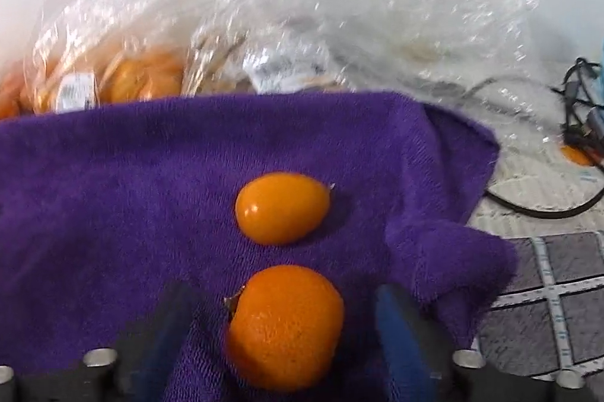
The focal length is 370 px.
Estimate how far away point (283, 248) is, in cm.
16.1
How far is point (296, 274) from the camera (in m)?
0.114
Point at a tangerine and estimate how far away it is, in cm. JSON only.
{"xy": [285, 326], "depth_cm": 10.1}
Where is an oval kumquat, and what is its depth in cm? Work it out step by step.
Position in the image: (282, 207)
Endpoints: (234, 209), (329, 209)
Size in pixels = 329 − 234 = 95 px
True size ≈ 4.1 cm
Depth = focal length × true size / size in pixels = 370 × 4.1 / 95 = 16.0 cm
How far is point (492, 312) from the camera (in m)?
0.131
